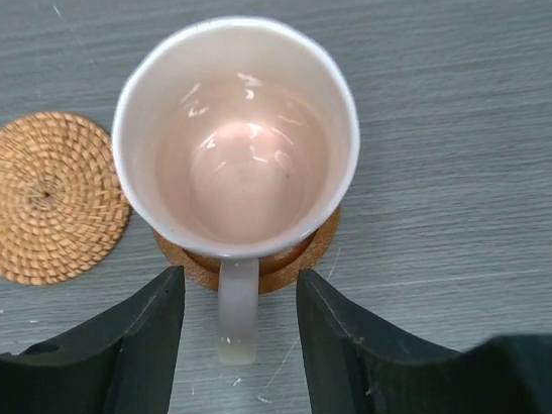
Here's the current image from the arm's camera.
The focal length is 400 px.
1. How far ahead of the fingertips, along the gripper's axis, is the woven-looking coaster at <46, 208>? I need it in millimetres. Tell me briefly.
79 millimeters ahead.
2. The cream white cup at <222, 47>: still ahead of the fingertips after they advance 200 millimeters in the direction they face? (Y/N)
N
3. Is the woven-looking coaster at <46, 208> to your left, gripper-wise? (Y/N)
Y
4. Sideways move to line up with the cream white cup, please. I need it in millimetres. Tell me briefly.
6 millimeters to the left, more or less.
